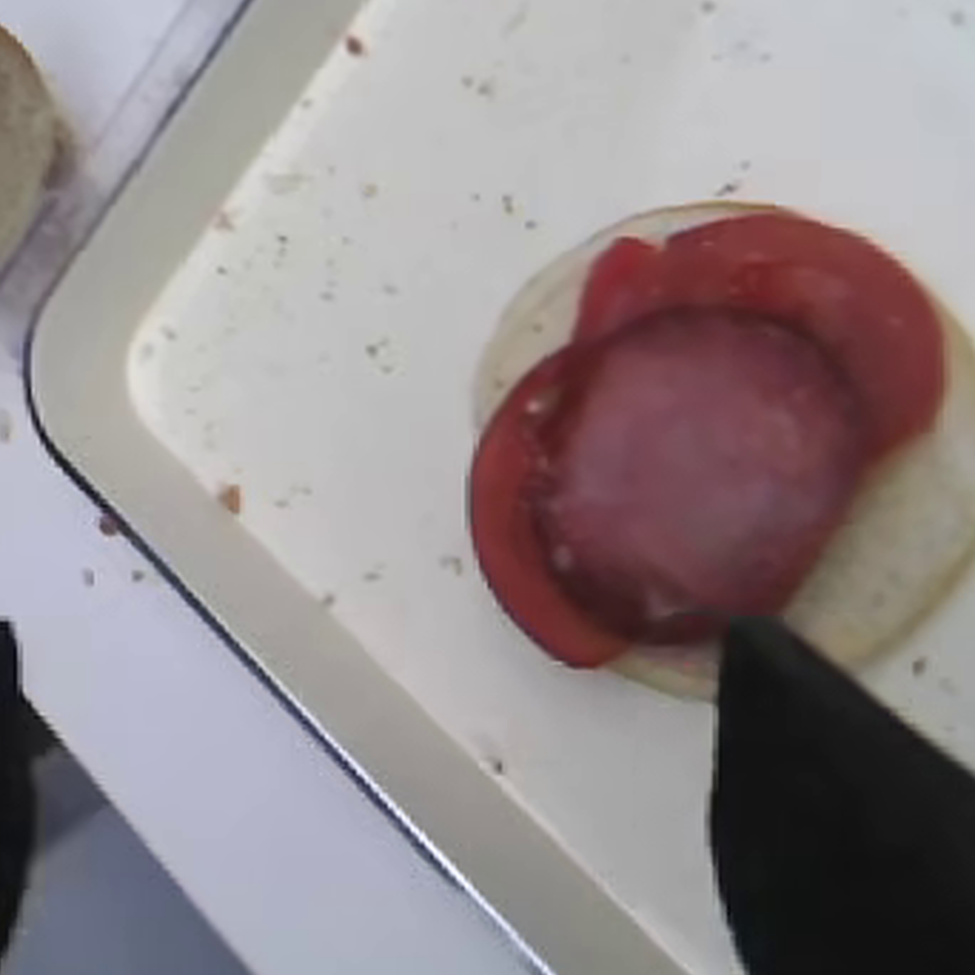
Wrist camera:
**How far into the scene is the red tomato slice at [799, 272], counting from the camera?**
23.7cm, roughly.

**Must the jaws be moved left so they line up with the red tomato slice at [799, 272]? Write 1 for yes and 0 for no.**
0

